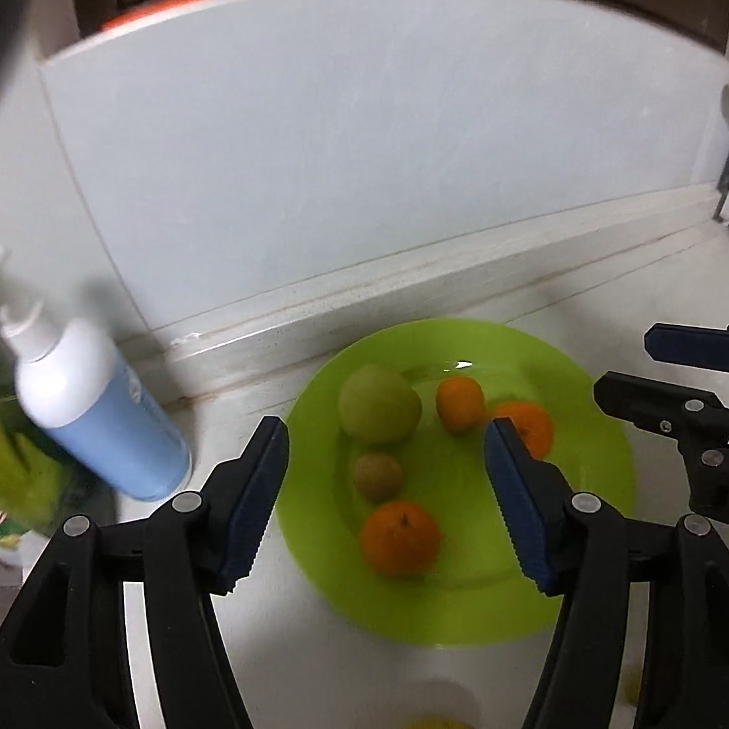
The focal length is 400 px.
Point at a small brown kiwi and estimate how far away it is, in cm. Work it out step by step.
Pixel: (378, 475)
Edges: (352, 482), (403, 473)
Size in the image = sqrt((403 - 352)**2 + (482 - 473)**2) = 52 px
Physical size ~ 2.9 cm
Distance = focal length * physical size / size in the image = 400 * 2.9 / 52 = 22.3 cm
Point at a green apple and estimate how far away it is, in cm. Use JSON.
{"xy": [379, 405], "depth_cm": 21.9}
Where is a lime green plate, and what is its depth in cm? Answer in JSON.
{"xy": [489, 587], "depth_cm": 17.6}
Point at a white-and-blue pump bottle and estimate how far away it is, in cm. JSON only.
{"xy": [90, 408], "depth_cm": 14.2}
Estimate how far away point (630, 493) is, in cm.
19.5
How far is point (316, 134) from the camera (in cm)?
20.2
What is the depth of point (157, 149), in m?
0.168
